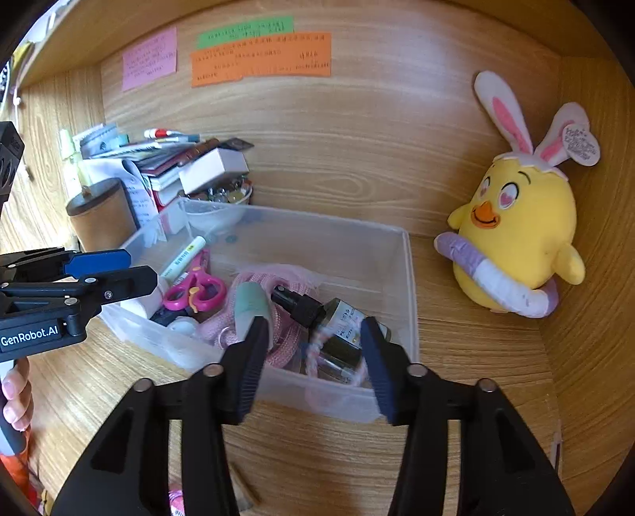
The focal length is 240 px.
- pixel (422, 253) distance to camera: 317 millimeters
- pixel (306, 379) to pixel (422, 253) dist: 266 millimeters
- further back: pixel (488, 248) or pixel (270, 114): pixel (270, 114)
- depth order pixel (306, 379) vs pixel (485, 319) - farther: pixel (485, 319)
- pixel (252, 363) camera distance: 86 millimeters
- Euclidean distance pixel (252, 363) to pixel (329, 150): 290 millimeters
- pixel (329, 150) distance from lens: 302 millimeters
